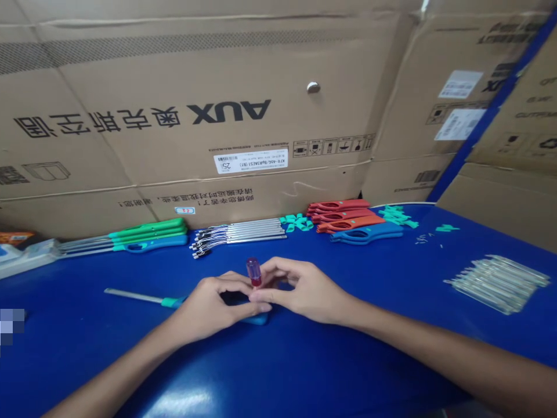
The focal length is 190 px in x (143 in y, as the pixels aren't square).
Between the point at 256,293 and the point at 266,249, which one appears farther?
the point at 266,249

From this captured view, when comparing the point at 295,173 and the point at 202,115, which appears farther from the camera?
the point at 295,173

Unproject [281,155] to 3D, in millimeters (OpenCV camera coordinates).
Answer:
(4, -140, 371)

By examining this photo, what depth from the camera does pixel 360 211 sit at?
1.577ft

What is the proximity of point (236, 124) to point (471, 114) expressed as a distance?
0.48 m

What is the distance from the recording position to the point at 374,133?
15.79 inches

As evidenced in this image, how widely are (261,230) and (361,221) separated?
0.22 metres

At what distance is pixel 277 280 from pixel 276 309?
1.99 inches

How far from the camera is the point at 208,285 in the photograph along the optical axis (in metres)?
0.22

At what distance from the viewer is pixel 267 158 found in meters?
0.37

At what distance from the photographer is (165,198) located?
0.38 meters

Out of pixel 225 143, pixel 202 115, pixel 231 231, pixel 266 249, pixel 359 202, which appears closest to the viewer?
pixel 202 115

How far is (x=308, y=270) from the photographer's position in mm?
217

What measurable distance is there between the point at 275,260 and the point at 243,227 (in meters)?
0.24

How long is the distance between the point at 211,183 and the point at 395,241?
1.360 feet

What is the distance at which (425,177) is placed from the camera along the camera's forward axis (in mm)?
537

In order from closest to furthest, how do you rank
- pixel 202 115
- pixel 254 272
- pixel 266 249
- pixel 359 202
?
pixel 254 272, pixel 202 115, pixel 266 249, pixel 359 202

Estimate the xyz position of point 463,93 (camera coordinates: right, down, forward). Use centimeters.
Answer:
(34.2, -28.6, 39.5)

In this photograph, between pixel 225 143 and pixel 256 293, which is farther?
pixel 225 143

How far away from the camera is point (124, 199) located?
0.36 metres

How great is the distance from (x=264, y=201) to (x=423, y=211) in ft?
1.35

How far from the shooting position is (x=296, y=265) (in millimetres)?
222

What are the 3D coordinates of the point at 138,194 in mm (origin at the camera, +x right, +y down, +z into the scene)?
(-295, -40, 358)
